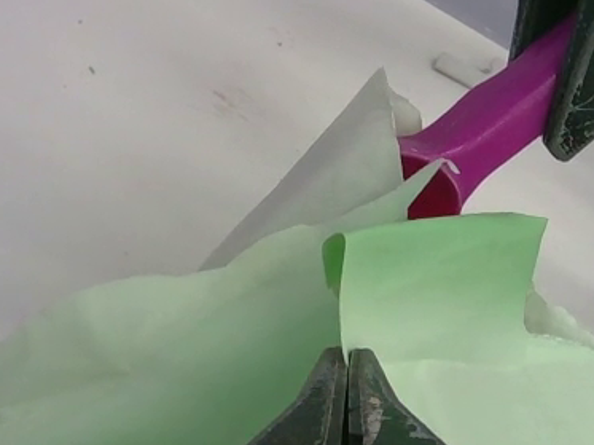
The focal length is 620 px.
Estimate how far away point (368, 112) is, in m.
0.214
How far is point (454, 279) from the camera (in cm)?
18.5
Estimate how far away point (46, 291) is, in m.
0.394
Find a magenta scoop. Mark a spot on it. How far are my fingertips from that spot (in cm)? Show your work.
Where the fingertips would meet: pixel (347, 360), depth ≈ 14.9 cm
Magenta scoop: pixel (494, 122), depth ≈ 20.7 cm
Forward = object depth - fingertip depth = 20.7 - 14.9 = 5.8 cm
Right of the fingertips ≈ 4.8 cm
Down from the fingertips ≈ -7.2 cm
Straight-line distance = √(forward² + right² + down²) = √(5.8² + 4.8² + (-7.2)²) = 10.4 cm
